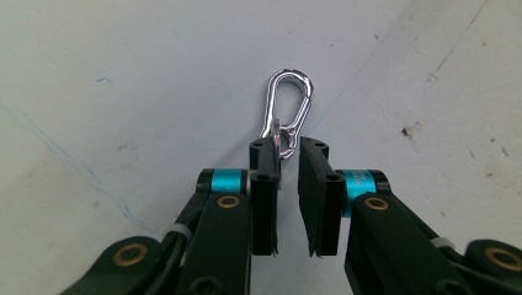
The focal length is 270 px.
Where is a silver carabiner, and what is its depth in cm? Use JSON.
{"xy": [292, 76], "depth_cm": 13.9}
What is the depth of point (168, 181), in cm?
12.0
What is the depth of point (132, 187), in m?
0.117
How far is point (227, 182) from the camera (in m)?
0.081
